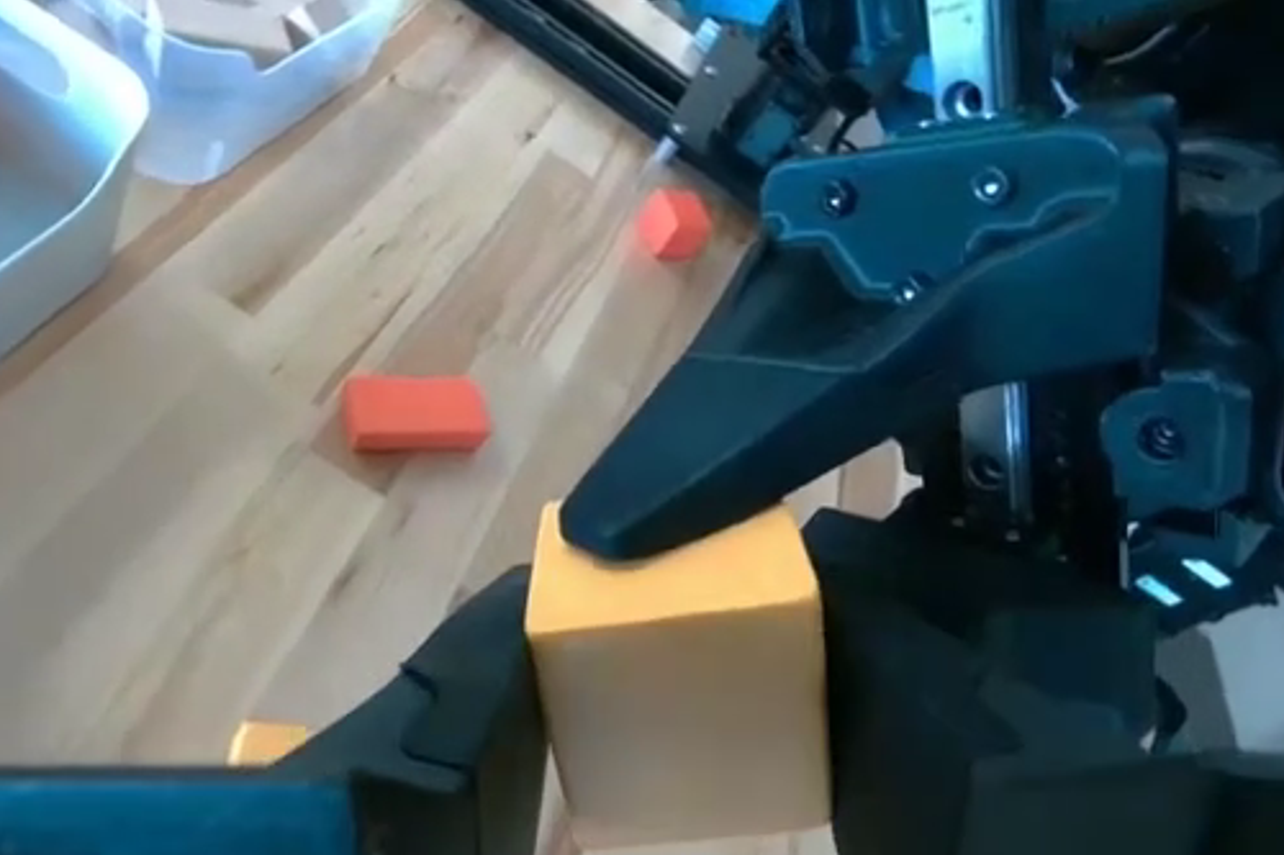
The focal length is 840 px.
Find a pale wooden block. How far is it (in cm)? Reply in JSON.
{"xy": [676, 638], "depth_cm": 8.4}
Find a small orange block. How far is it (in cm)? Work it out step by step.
Position in the image: (407, 414)
Edges: (342, 413), (486, 413)
Size in pixels = 486 − 342 = 144 px
True size ≈ 6.2 cm
Distance from the camera = focal length × true size / size in pixels = 840 × 6.2 / 144 = 36.2 cm
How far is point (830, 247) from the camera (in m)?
0.123
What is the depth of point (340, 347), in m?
0.374
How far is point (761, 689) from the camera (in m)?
0.086
